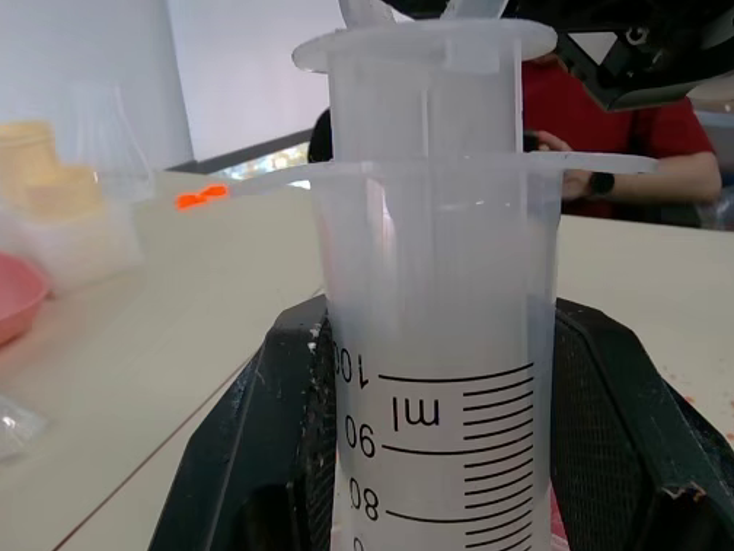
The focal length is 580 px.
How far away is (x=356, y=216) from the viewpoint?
78 mm

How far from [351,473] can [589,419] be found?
3.7 centimetres

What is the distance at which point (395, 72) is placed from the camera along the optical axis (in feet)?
0.244

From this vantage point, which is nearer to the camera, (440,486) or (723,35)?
(440,486)

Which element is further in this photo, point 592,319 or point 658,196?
point 658,196

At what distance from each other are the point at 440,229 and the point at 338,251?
0.016m

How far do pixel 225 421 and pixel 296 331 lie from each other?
0.018m

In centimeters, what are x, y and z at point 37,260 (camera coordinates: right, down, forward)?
(-24.6, -1.2, 43.2)

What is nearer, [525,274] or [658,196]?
[525,274]

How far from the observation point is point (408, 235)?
2.97 inches

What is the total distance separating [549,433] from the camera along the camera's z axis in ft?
0.284

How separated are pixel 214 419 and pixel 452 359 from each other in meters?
0.031

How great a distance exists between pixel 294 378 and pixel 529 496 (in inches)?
1.59

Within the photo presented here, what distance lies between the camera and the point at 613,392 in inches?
2.69

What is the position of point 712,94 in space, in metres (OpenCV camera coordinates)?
(0.072, -0.038, 0.117)

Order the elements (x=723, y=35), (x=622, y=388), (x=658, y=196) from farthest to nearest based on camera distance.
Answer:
(x=658, y=196)
(x=723, y=35)
(x=622, y=388)

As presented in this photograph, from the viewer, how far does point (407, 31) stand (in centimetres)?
7.2

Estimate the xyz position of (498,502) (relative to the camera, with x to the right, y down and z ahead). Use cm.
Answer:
(1.9, 3.3, 8.2)

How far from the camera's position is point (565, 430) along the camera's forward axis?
0.268 ft

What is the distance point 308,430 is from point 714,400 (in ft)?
1.140

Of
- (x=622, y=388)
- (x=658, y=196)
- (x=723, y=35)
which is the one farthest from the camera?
(x=658, y=196)

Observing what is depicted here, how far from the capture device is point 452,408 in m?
0.078

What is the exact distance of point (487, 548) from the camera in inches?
3.29
